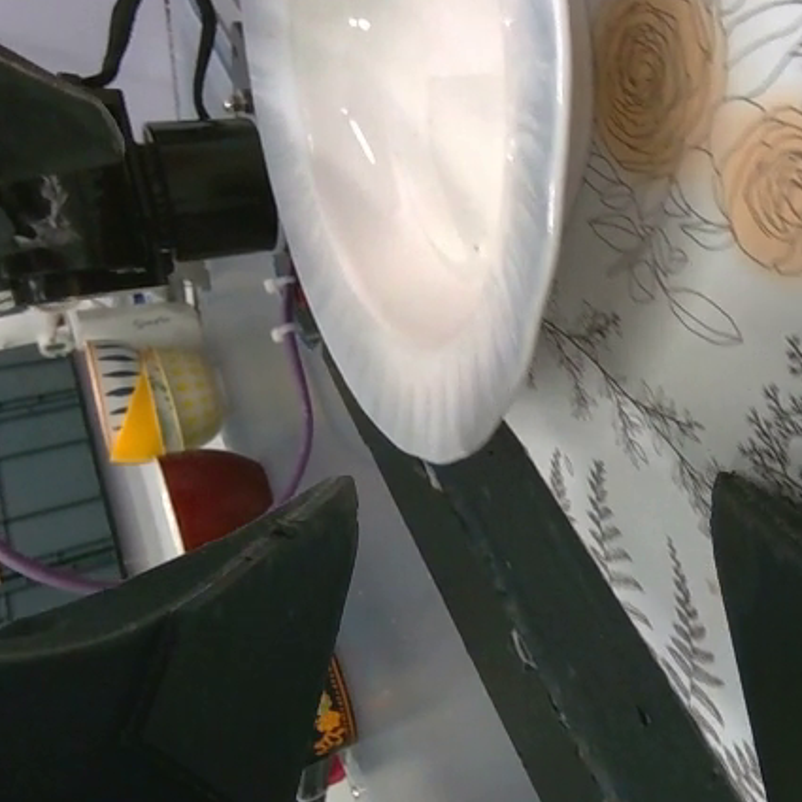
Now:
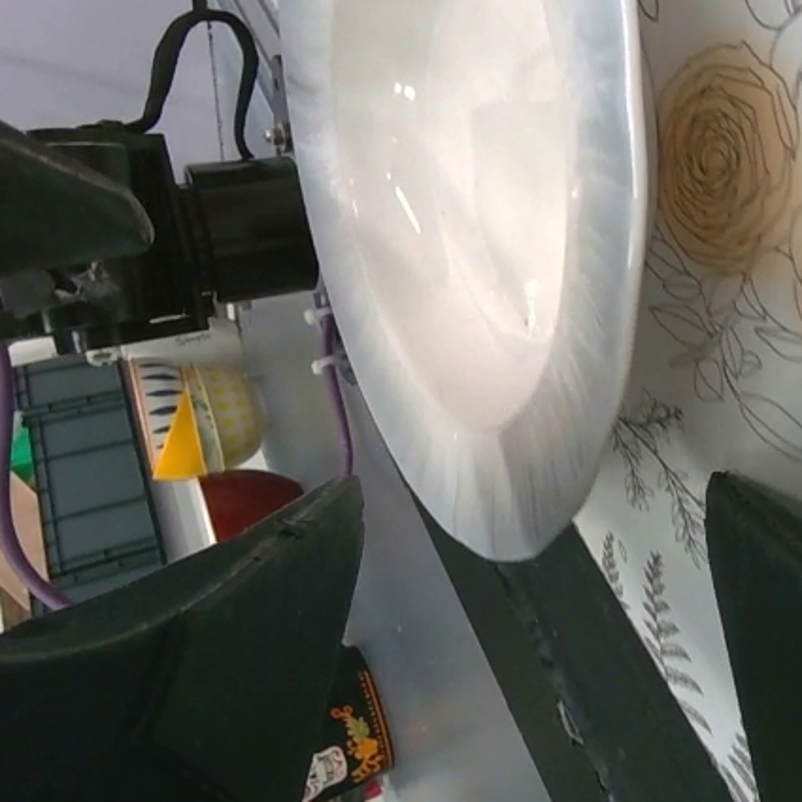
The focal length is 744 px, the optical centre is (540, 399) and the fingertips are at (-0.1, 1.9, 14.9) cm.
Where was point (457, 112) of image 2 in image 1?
[411, 49]
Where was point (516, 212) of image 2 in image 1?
[464, 144]
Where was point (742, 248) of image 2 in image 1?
[668, 151]
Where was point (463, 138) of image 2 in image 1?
[417, 77]
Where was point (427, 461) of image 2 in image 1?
[382, 384]
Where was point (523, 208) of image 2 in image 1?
[471, 139]
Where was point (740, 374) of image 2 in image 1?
[669, 271]
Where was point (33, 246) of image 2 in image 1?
[3, 156]
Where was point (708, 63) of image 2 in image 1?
out of view
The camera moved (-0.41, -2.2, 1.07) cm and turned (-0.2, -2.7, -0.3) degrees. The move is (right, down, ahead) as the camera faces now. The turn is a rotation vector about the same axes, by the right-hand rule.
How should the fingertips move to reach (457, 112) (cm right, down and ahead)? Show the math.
In image 1: (411, 49)
Lens distortion: small
Corrected for the turn = (411, 49) rotated by (0.2, 2.7, 0.3) degrees = (448, 48)
Shift in y = 48 - 112 = -64 px
Pixels from centre = 48 - 399 = -351 px
Depth = (focal length * move down - pixels from centre * move ahead) / shift = (744 * (-2.2) - (-351) * 1.07) / (-64) = (-1636.8 - (-375.57)) / (-64) = -1261.23 / (-64) = 19.7 cm
Right of the camera = (x - centre x) * depth / focal length = (457 - 540) * 19.7 / 744 = -2.2 cm
Down from the camera = (y - centre y) * depth / focal length = (112 - 399) * 19.7 / 744 = -7.6 cm
From the fingertips = (right, down, depth) - fingertips = (-2.2, -7.6, 19.7) - (-0.1, 1.9, 14.9) = (-2.1, -9.5, 4.8) cm
If I closed now, would that point be between the fingertips? no
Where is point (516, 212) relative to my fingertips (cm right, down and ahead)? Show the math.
In image 1: (464, 144)
Lens distortion: small
Corrected for the turn = (464, 144) rotated by (0.2, 2.7, 0.3) degrees = (501, 142)
Shift in y = 142 - 212 = -70 px
Pixels from centre = 142 - 399 = -257 px
Depth = (focal length * move down - pixels from centre * move ahead) / shift = (744 * (-2.2) - (-257) * 1.07) / (-70) = (-1636.8 - (-274.99)) / (-70) = -1361.81 / (-70) = 19.5 cm
Right of the camera = (x - centre x) * depth / focal length = (516 - 540) * 19.5 / 744 = -0.6 cm
Down from the camera = (y - centre y) * depth / focal length = (212 - 399) * 19.5 / 744 = -4.9 cm
From the fingertips = (right, down, depth) - fingertips = (-0.6, -4.9, 19.5) - (-0.1, 1.9, 14.9) = (-0.5, -6.8, 4.6) cm
If I closed now, would that point be between the fingertips? no
